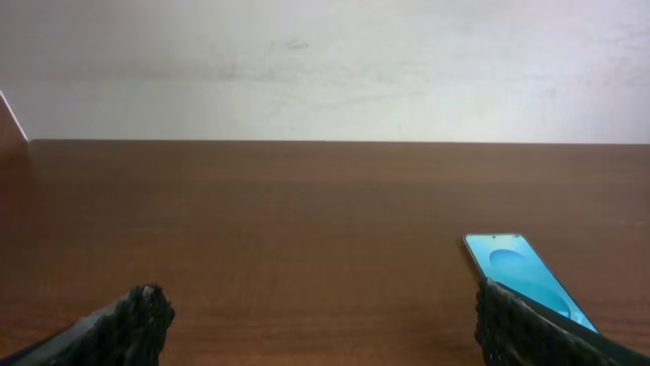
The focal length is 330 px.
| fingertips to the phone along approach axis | 20.3 centimetres. |
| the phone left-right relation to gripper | Right. |
